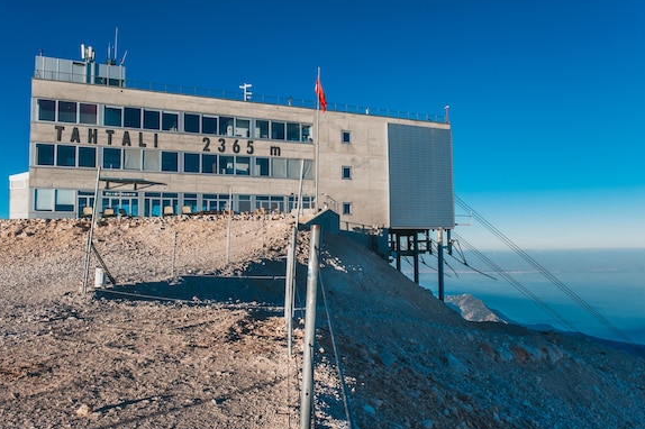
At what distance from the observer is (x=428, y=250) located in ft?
149

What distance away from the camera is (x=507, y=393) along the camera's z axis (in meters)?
12.7

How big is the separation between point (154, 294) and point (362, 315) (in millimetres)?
6651

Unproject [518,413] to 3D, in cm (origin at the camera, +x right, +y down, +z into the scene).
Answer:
(443, 451, 1100)

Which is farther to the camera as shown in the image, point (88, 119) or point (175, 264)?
point (88, 119)

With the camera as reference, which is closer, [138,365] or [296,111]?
[138,365]

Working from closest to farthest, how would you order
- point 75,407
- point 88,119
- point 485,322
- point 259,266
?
point 75,407, point 259,266, point 485,322, point 88,119

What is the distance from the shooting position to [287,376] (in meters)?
8.09

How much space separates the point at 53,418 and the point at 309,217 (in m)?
24.8

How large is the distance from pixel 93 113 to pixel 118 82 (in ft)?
14.9

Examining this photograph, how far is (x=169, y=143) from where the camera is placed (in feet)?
117

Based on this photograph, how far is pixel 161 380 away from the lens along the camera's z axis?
768 cm

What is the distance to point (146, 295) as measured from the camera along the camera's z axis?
14996 mm

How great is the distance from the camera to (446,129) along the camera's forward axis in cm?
4446

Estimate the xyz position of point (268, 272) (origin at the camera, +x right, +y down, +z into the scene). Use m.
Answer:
(-2.24, 2.37, 19.88)

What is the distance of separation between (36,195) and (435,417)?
106 ft

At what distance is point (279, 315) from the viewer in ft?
43.0

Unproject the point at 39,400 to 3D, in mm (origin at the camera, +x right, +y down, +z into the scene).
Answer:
(-3913, 2574, 6718)

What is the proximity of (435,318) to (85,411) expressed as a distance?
19.2m

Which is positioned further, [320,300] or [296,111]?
[296,111]

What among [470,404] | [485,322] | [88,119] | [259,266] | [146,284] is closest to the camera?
[470,404]

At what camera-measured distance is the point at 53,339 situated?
9730 mm

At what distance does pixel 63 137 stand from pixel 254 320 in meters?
27.7
